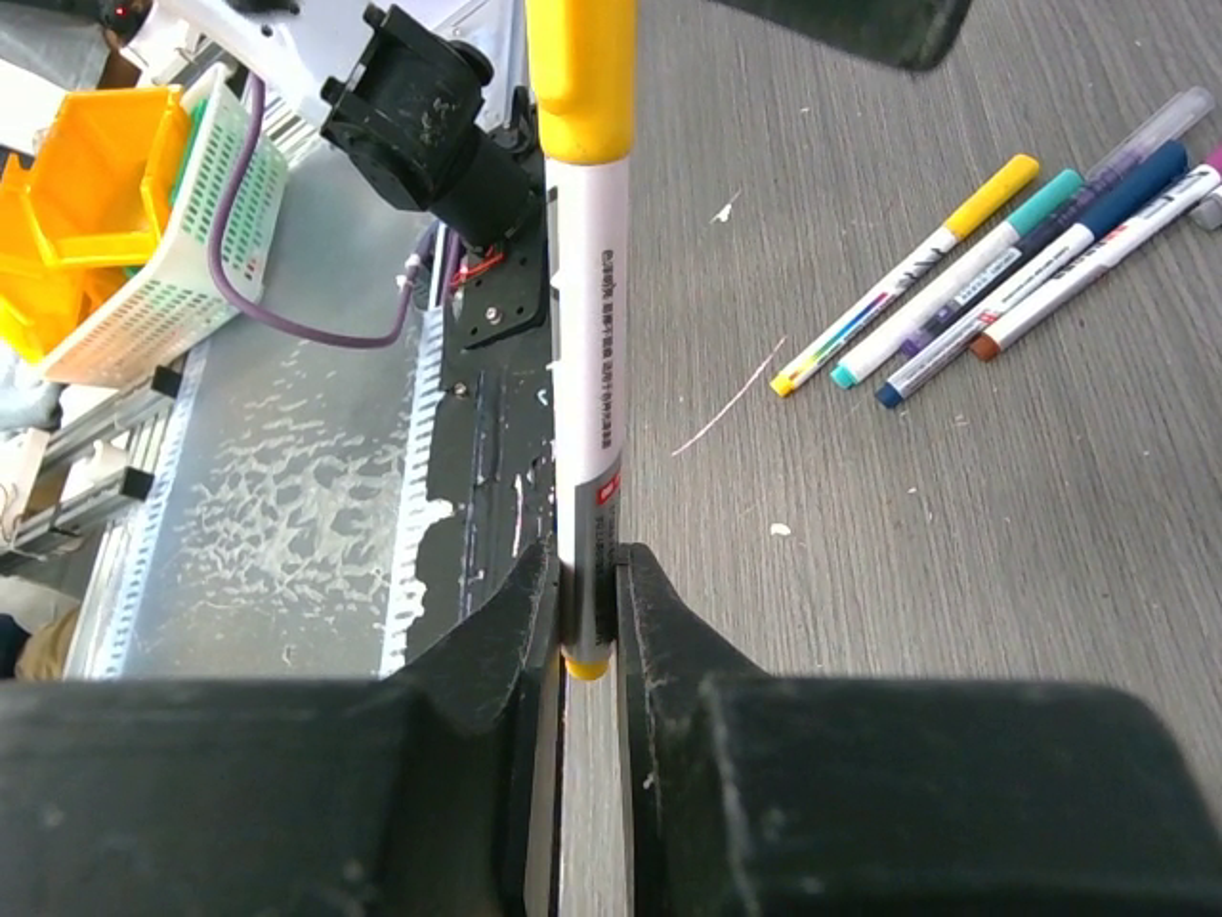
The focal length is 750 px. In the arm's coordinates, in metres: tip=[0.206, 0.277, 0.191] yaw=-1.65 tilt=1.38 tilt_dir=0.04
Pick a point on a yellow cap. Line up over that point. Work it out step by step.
Yellow cap: at (1020, 170)
Going straight down, the gripper lands at: (848, 696)
Gap right in the image ≈ 0.109 m
Gap up in the image ≈ 0.199 m
Image right, in the arm's axes = (cos(yaw), sin(yaw)) = (cos(-1.65), sin(-1.65)) = (-0.079, -0.997)
Image up, in the arm's axes = (-sin(yaw), cos(yaw)) = (0.997, -0.079)
Move = gap right × image right + gap up × image up = 0.109 × (-0.079, -0.997) + 0.199 × (0.997, -0.079) = (0.190, -0.124) m
Goal = tip + move = (0.206, 0.277) + (0.190, -0.124) = (0.396, 0.153) m
Length of the move = √(0.190² + (-0.124)²) = 0.227 m
Already lined up (within 0.02 m)? 0.227 ≥ 0.02, so no
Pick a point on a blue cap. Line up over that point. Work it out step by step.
Blue cap: at (1152, 176)
Going straight down, the gripper lands at: (848, 696)
Gap right in the image ≈ 0.147 m
Gap up in the image ≈ 0.170 m
Image right, in the arm's axes = (cos(yaw), sin(yaw)) = (cos(-1.65), sin(-1.65)) = (-0.079, -0.997)
Image up, in the arm's axes = (-sin(yaw), cos(yaw)) = (0.997, -0.079)
Move = gap right × image right + gap up × image up = 0.147 × (-0.079, -0.997) + 0.170 × (0.997, -0.079) = (0.158, -0.160) m
Goal = tip + move = (0.206, 0.277) + (0.158, -0.160) = (0.364, 0.117) m
Length of the move = √(0.158² + (-0.160)²) = 0.225 m
Already lined up (within 0.02 m)? 0.225 ≥ 0.02, so no
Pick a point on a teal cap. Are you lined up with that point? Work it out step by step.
Teal cap: at (1054, 191)
Going straight down, the gripper lands at: (848, 696)
Gap right in the image ≈ 0.117 m
Gap up in the image ≈ 0.182 m
Image right, in the arm's axes = (cos(yaw), sin(yaw)) = (cos(-1.65), sin(-1.65)) = (-0.079, -0.997)
Image up, in the arm's axes = (-sin(yaw), cos(yaw)) = (0.997, -0.079)
Move = gap right × image right + gap up × image up = 0.117 × (-0.079, -0.997) + 0.182 × (0.997, -0.079) = (0.172, -0.131) m
Goal = tip + move = (0.206, 0.277) + (0.172, -0.131) = (0.378, 0.146) m
Length of the move = √(0.172² + (-0.131)²) = 0.216 m
Lined up (within 0.02 m)? 0.216 ≥ 0.02, so no
